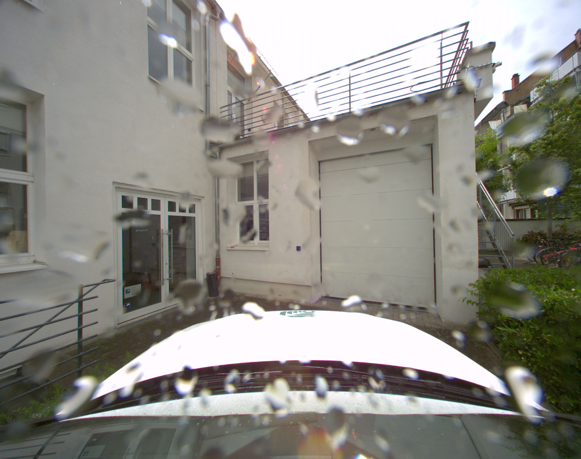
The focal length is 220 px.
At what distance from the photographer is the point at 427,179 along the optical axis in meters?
4.58

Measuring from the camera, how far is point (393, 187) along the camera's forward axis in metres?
4.84

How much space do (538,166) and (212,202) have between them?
447 inches

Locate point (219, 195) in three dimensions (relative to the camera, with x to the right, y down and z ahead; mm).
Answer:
(-2080, -893, 6034)

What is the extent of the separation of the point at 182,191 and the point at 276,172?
227cm

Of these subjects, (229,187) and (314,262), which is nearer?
(314,262)

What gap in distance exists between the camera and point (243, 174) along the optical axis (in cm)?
653

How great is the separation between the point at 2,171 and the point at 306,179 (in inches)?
188

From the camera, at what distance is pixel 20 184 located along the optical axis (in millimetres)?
3196

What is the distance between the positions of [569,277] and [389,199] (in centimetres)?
298

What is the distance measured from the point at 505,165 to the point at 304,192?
34.2 feet

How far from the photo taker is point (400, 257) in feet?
15.6

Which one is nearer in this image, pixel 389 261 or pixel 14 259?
pixel 14 259

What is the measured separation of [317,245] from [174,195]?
143 inches

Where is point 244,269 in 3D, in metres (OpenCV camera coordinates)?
(-1.28, 1.06, 5.61)

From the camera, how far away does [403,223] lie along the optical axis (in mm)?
4740

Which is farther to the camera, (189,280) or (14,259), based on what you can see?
(189,280)

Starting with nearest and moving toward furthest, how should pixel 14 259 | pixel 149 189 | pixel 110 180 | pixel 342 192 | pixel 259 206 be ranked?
1. pixel 14 259
2. pixel 110 180
3. pixel 149 189
4. pixel 342 192
5. pixel 259 206

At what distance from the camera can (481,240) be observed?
6797 millimetres

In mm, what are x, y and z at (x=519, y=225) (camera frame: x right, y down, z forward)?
(12270, -155, 11854)

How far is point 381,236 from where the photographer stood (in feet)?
16.2

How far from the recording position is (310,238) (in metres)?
4.95

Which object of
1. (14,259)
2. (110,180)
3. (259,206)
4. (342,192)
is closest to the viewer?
(14,259)
